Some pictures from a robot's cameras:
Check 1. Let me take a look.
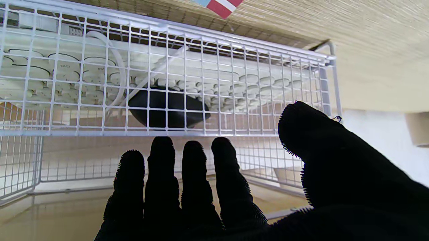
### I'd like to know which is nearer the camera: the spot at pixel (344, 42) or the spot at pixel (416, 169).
The spot at pixel (344, 42)

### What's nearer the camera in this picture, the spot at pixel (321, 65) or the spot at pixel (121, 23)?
The spot at pixel (121, 23)

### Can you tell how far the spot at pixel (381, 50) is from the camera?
22.6 centimetres

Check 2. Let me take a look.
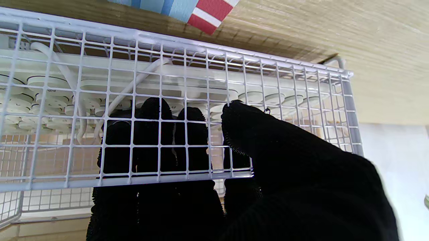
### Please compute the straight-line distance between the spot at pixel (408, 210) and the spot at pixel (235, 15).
70.7 centimetres

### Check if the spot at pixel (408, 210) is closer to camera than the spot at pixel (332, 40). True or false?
False

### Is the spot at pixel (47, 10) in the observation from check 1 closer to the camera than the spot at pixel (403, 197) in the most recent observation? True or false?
True

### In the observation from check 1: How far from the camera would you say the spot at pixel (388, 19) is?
16.6 centimetres

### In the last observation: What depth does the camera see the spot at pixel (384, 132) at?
54.6 centimetres

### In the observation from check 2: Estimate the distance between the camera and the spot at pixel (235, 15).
12.1 centimetres

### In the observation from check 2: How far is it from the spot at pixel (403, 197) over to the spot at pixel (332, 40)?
61.6 centimetres

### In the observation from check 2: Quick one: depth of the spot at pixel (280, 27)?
13.5 centimetres

